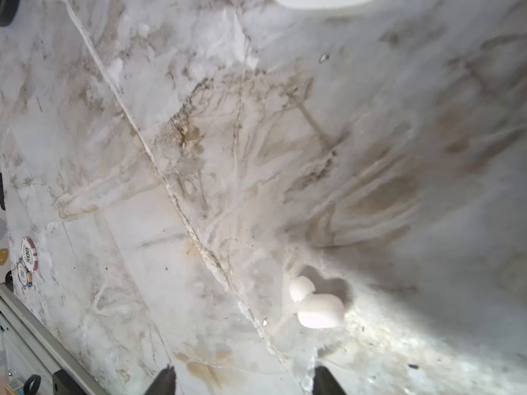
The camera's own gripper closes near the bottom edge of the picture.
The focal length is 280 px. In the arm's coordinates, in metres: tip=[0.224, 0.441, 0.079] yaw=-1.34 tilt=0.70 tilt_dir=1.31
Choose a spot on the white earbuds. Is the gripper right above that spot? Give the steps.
White earbuds: pixel (321, 311)
Going straight down, the gripper lands at: (311, 320)
Offset right in the image: about 0.004 m
Offset up in the image: about 0.005 m
Image right, in the arm's axes = (cos(yaw), sin(yaw)) = (cos(-1.34), sin(-1.34)) = (0.229, -0.973)
Image up, in the arm's axes = (-sin(yaw), cos(yaw)) = (0.973, 0.229)
Move = offset right * image right + offset up * image up = 0.004 * (0.229, -0.973) + 0.005 * (0.973, 0.229) = (0.006, -0.003) m
New position = tip + move = (0.224, 0.441) + (0.006, -0.003) = (0.230, 0.438) m
Distance to move = sqrt(0.006^2 + (-0.003)^2) = 0.007 m
Lined up (within 0.02 m)? 0.007 < 0.02, so yes
